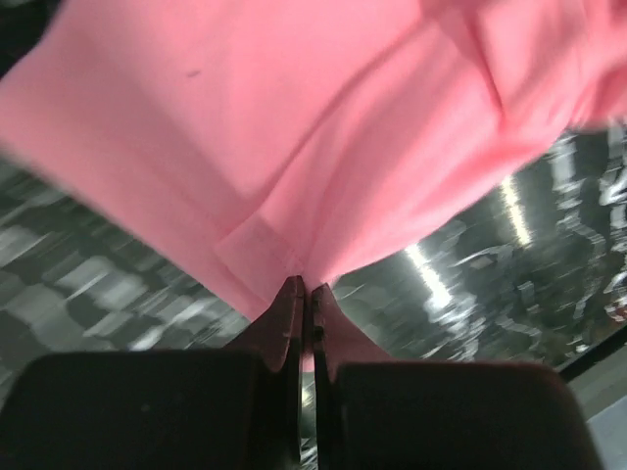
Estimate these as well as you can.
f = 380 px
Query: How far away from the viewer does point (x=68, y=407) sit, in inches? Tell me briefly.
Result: In this image, the depth of point (x=68, y=407) is roughly 1.2 in.
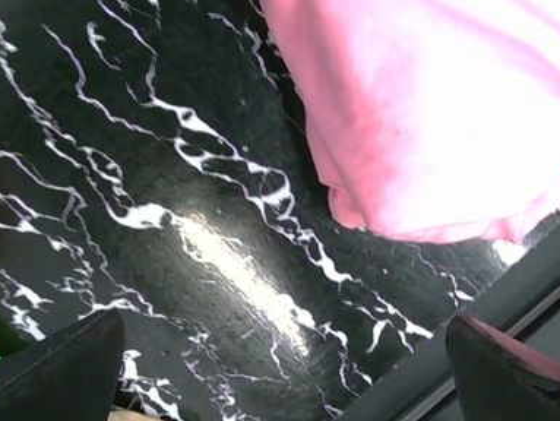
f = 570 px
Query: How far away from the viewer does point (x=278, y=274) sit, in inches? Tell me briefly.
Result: In this image, the depth of point (x=278, y=274) is roughly 13.6 in.
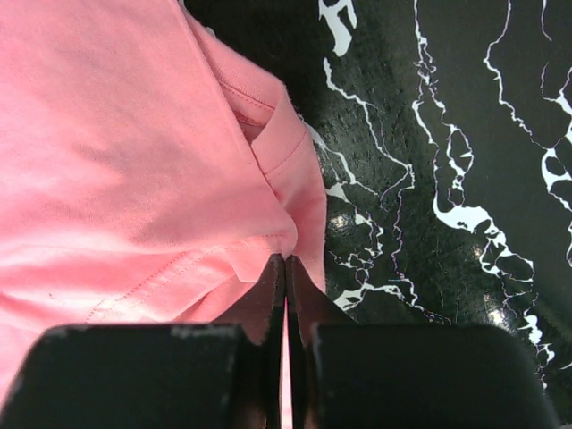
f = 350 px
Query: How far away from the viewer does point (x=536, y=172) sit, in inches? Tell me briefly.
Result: In this image, the depth of point (x=536, y=172) is roughly 6.8 in.
